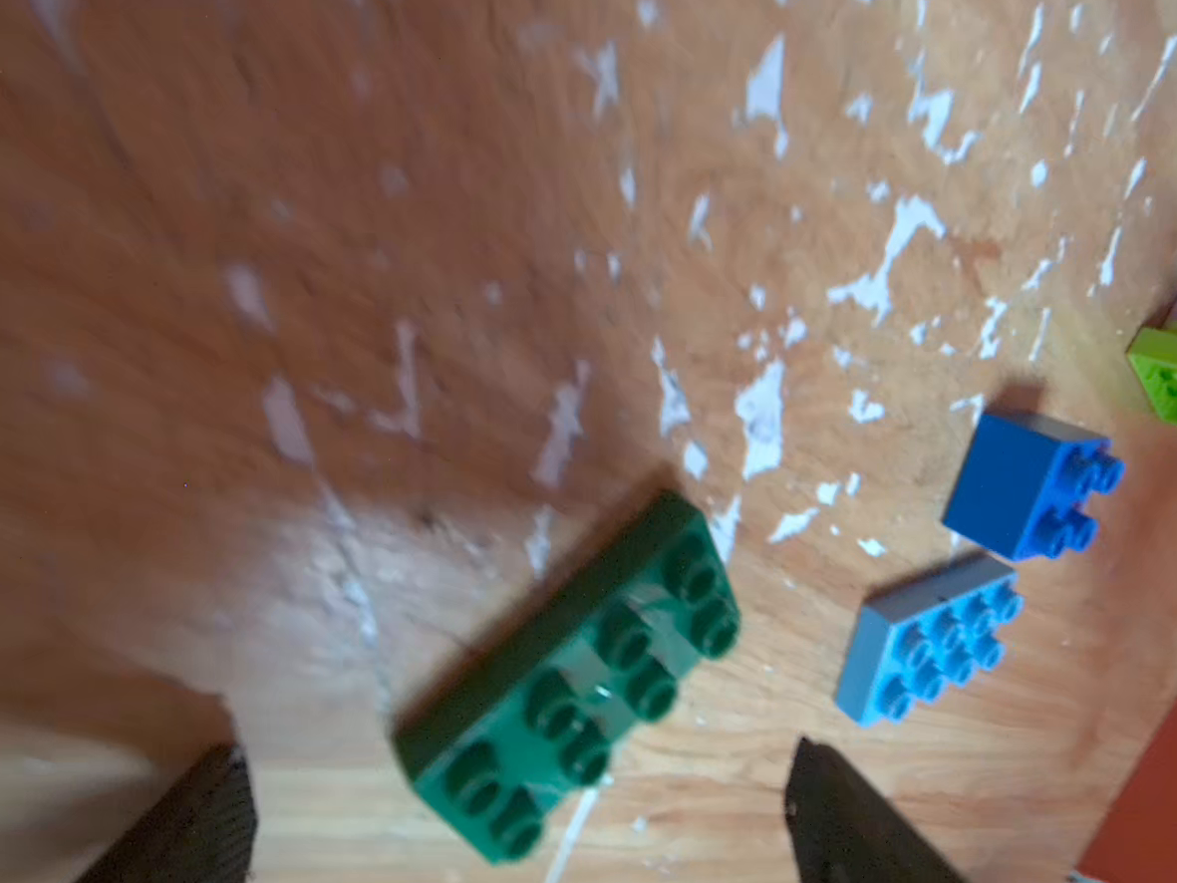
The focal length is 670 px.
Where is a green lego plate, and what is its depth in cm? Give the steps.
Location: (512, 741)
Endpoints: (438, 814), (720, 561)
Size in pixels = sqrt((720 - 438)^2 + (814 - 561)^2) = 379 px
Actual size ≈ 6.2 cm
Depth = focal length * actual size / size in pixels = 670 * 6.2 / 379 = 11.0 cm
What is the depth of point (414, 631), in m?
0.11
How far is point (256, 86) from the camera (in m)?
0.07
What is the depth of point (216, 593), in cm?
8.8
